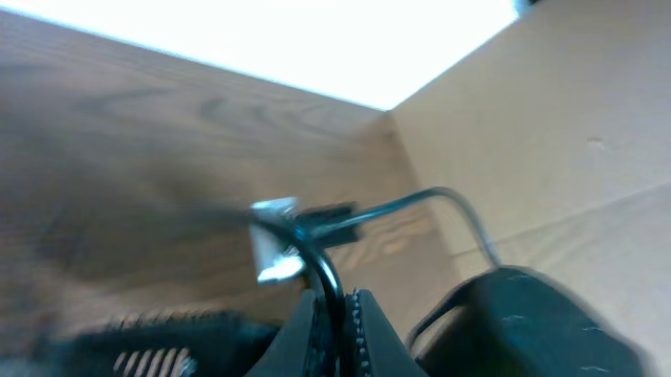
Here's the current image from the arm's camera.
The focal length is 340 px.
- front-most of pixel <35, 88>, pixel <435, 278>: pixel <35, 88>
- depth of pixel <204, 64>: 0.496 meters
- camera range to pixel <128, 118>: 0.375 meters
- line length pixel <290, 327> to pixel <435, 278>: 0.718 meters
